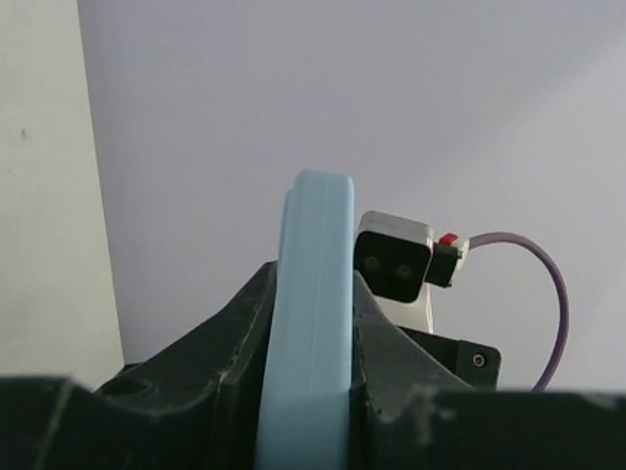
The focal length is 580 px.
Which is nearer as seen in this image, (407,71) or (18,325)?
(18,325)

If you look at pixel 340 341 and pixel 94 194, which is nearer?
pixel 340 341

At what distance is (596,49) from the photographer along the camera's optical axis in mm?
809

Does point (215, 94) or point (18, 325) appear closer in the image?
point (18, 325)

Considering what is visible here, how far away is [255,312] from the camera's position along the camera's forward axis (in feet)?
0.358

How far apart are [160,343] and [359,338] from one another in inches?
32.01

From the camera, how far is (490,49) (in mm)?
803

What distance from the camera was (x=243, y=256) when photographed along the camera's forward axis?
0.844 meters

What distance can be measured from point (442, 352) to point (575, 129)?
2.179ft

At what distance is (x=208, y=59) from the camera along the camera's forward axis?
0.793 meters

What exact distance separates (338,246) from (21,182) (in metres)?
0.560

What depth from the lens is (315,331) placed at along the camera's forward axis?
0.091 meters

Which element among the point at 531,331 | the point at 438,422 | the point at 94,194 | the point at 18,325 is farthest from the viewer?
the point at 531,331

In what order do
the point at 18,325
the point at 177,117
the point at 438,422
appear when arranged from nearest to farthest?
the point at 438,422 → the point at 18,325 → the point at 177,117

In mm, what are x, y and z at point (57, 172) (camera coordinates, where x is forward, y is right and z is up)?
(655, -288, 71)

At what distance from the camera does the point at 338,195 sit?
0.108 metres

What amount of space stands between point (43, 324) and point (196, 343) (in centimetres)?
57.3

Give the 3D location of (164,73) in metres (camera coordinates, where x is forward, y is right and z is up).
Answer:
(0.796, -0.206, 0.224)

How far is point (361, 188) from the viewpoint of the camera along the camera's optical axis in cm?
83.3

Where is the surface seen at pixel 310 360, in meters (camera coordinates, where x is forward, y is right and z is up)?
(0.086, 0.000, -0.019)

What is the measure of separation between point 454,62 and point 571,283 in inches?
15.10

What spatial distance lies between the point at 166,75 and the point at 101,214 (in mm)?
210

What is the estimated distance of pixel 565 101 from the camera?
823mm
